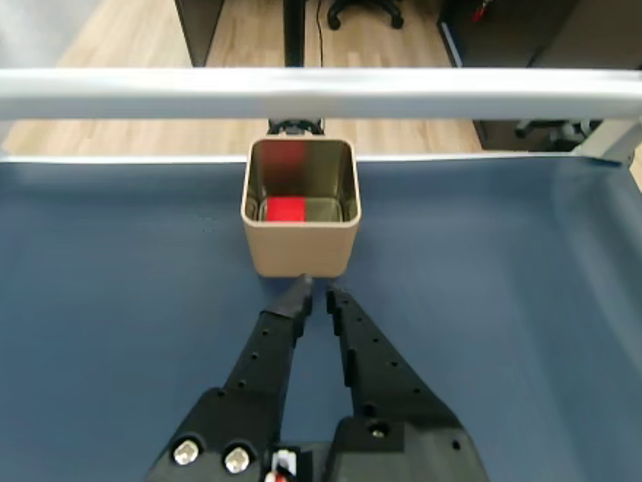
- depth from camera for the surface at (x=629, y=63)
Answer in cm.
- It's 92.9 cm away.
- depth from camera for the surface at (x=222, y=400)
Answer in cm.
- It's 9.0 cm away.
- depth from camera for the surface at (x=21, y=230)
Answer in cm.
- It's 27.2 cm away.
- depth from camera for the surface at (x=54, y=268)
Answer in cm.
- It's 25.8 cm away.
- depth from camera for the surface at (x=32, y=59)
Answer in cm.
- It's 140.7 cm away.
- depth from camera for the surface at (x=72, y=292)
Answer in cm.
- It's 25.0 cm away.
